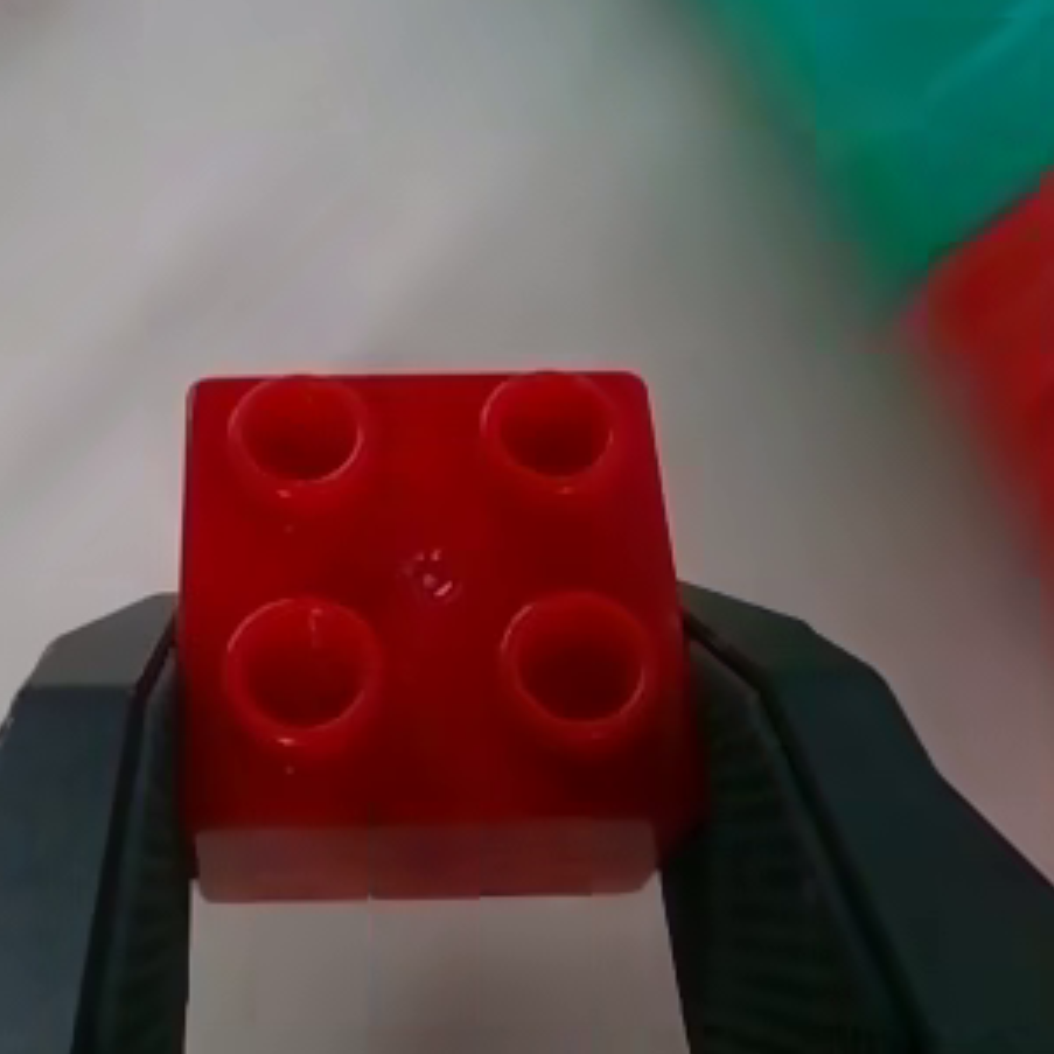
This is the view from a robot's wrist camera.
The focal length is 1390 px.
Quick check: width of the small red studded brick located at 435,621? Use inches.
about 1.2 inches
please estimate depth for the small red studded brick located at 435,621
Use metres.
about 0.085 metres
